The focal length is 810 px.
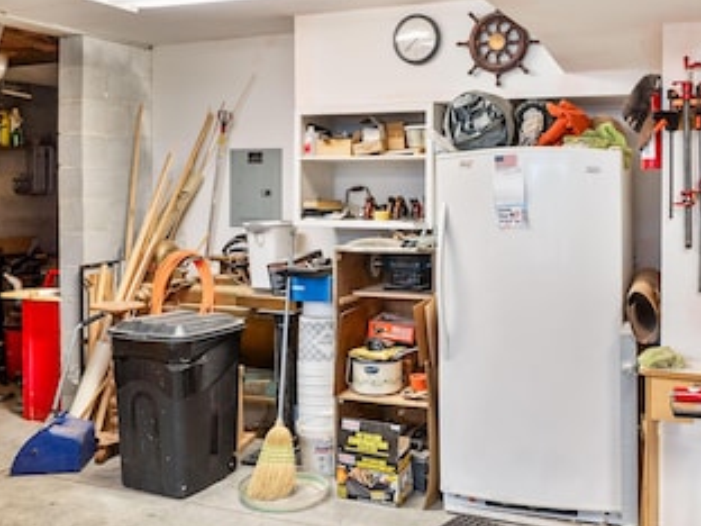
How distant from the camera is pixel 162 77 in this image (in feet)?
19.1

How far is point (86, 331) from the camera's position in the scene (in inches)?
213

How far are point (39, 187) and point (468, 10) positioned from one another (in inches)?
173

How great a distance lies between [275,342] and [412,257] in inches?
43.0

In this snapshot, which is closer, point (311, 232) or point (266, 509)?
point (266, 509)

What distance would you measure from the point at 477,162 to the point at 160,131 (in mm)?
2964

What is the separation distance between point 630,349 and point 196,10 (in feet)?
9.98

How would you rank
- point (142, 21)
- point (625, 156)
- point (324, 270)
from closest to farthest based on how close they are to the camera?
point (625, 156) → point (324, 270) → point (142, 21)

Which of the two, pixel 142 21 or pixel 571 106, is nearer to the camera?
pixel 571 106

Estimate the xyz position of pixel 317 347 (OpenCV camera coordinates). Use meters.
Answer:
(-0.16, 0.44, 4.29)

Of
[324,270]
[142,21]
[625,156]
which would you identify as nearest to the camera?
[625,156]

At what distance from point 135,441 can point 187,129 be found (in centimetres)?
237

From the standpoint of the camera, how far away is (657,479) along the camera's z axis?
296 centimetres

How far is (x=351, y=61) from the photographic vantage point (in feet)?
15.0

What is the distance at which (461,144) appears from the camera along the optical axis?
12.7 ft

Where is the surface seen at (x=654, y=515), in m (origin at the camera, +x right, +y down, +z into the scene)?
(1.14, 0.94, 2.93)

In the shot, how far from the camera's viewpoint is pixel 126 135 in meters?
5.73

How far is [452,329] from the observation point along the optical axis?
3742 mm

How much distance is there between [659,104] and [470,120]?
39.8 inches

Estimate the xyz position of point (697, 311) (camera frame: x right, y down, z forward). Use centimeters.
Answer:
(132, 18, 296)

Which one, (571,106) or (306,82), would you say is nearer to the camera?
(571,106)

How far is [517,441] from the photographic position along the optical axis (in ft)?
11.9

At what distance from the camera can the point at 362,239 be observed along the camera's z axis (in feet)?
15.1
